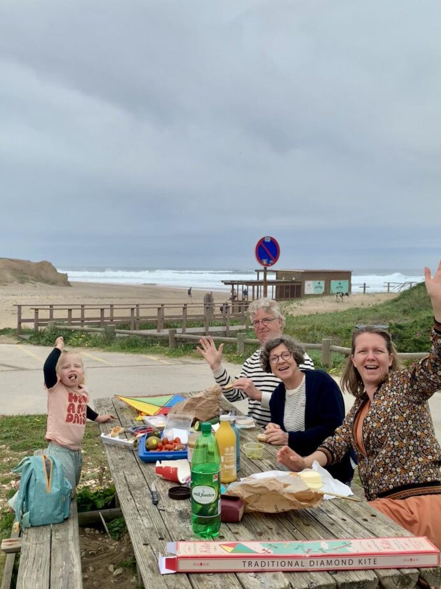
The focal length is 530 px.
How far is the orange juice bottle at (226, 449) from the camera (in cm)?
244.3
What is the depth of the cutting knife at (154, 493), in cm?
235.7
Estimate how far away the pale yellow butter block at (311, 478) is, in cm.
244.2
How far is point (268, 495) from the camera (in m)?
2.098
